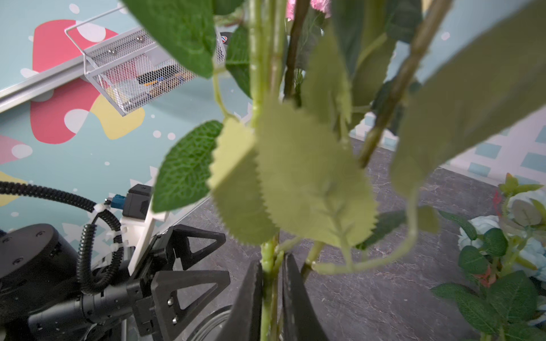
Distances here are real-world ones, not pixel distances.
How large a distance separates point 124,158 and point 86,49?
24.3cm

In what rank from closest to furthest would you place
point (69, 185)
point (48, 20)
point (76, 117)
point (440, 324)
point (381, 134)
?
point (381, 134) → point (440, 324) → point (48, 20) → point (76, 117) → point (69, 185)

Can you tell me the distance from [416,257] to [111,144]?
70.5 cm

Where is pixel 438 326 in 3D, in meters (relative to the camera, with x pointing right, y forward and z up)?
(0.232, 0.259, -0.205)

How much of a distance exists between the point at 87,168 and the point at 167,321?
1.572ft

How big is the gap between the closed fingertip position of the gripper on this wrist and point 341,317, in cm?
29.0

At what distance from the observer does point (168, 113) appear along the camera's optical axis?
54.0 centimetres

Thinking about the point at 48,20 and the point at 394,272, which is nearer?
the point at 394,272

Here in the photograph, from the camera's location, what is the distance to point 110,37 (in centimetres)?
42.6

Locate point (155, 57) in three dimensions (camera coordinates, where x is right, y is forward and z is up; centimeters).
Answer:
(-22.0, 37.2, 19.6)

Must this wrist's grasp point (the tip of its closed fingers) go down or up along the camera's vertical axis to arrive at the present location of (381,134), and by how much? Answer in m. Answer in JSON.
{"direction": "up", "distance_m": 0.061}

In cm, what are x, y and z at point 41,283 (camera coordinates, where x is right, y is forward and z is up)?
(-21.9, 18.4, -10.7)

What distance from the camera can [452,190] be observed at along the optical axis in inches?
14.90

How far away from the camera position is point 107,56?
41.3cm

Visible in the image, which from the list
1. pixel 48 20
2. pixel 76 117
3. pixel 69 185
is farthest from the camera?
pixel 69 185

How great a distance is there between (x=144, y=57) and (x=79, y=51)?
0.19m

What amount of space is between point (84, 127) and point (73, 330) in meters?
0.41

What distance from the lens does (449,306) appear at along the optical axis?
0.884 feet

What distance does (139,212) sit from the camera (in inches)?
8.98

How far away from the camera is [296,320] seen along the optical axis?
0.06 meters

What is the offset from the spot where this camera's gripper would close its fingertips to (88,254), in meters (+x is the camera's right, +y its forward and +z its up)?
(-0.185, 0.099, -0.035)

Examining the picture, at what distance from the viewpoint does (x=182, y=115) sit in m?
0.56

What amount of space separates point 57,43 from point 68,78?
0.219 feet

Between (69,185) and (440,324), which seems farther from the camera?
(69,185)

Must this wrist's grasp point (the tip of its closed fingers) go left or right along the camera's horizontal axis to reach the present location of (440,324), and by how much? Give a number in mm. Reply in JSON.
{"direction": "right", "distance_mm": 235}

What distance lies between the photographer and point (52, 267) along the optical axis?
0.19 metres

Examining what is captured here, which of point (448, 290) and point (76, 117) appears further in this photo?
point (76, 117)
